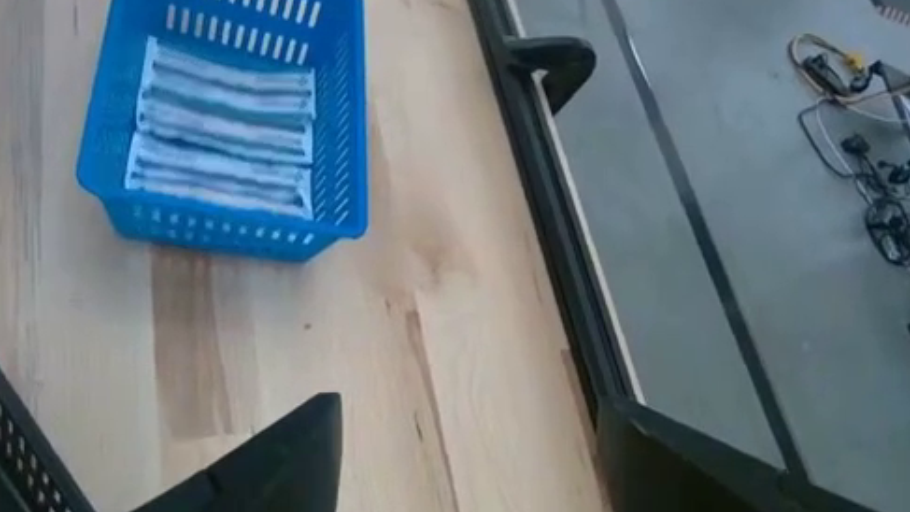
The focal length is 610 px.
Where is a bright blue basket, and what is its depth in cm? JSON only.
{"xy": [245, 21], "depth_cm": 32.3}
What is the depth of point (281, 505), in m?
0.072
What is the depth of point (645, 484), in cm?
8.7
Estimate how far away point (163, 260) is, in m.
0.280
